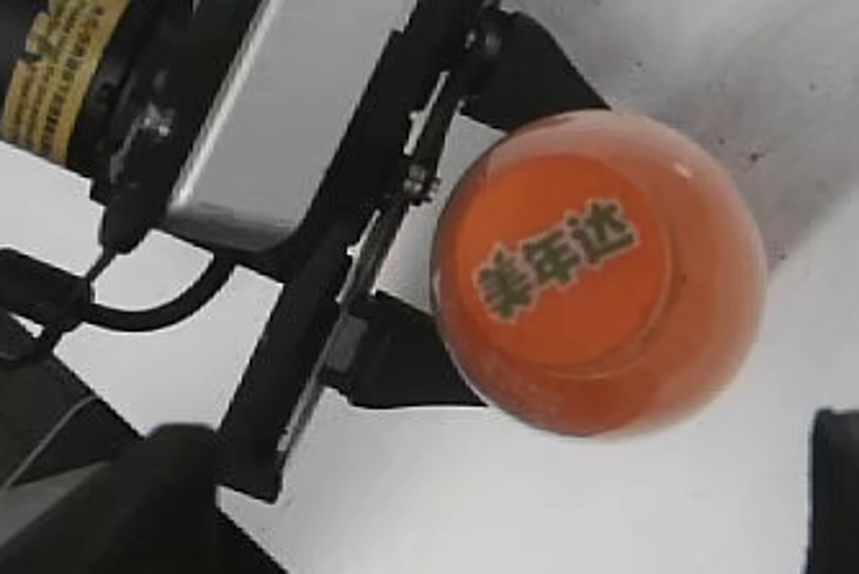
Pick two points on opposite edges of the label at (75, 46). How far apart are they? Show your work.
Actual span ≈ 1.6 cm
Opposite edges: (32, 26), (102, 58)
Span in the image = √((102 − 32)² + (58 − 26)²) = 77 px
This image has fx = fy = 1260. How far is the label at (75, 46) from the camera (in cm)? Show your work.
Distance = focal length × actual span / span in the image = 1260 × 1.6 / 77 = 26.2 cm
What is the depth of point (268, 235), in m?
0.225
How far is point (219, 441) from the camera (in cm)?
29.9
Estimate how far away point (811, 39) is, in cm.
40.1
